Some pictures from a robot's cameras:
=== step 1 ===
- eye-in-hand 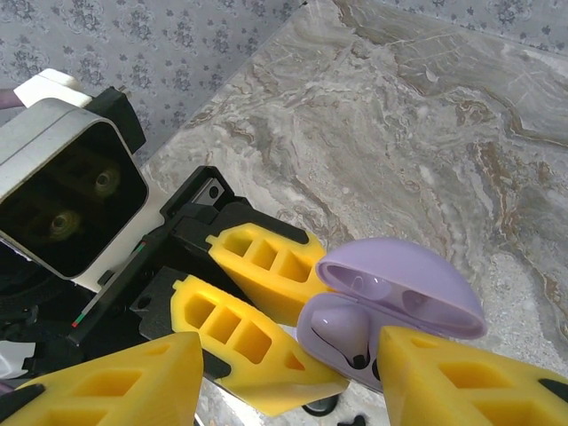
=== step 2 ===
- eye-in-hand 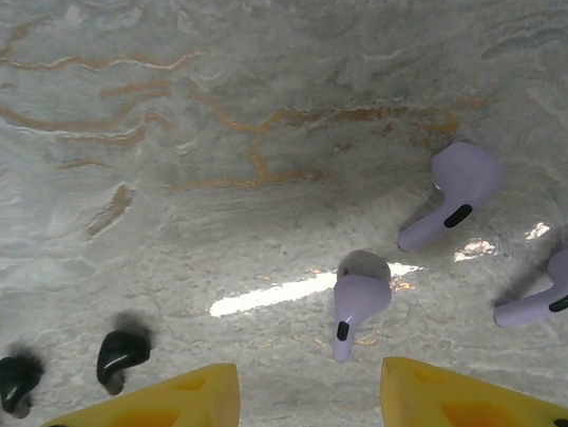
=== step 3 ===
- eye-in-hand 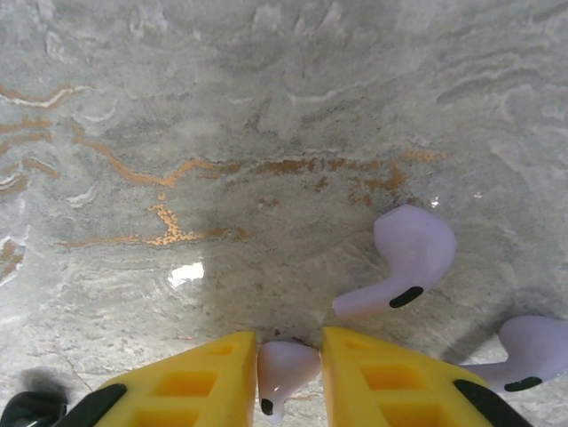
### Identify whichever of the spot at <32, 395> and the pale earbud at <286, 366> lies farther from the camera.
spot at <32, 395>

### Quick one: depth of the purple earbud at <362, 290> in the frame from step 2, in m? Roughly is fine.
0.12

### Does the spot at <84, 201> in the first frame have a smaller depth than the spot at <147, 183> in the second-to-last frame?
Yes.

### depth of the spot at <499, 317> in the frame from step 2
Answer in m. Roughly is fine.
0.12

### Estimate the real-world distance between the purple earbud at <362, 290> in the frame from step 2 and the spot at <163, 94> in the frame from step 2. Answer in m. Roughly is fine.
0.08

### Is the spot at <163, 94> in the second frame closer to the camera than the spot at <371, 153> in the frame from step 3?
No.

